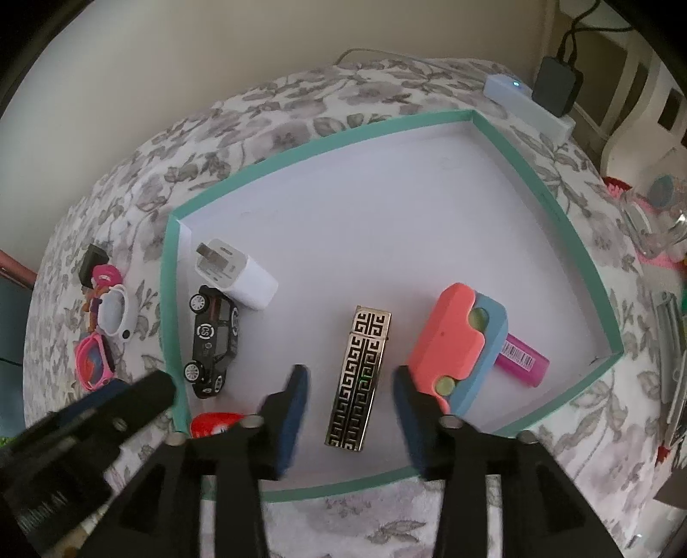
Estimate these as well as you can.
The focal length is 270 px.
**Compared to the magenta tube, does the white charger lie to the left or the right in this wrist-camera image?**
left

**From the camera's view, to reach the black toy car, which way must the magenta tube travel horizontally?**
left

**left or right: which way does the gold-and-black patterned lighter go to reach the white charger?**
left

**In this wrist-camera image, is the pink-and-blue toy gun closer to the camera than the teal-rimmed white tray located at <172, 275> or farther from it?**
closer

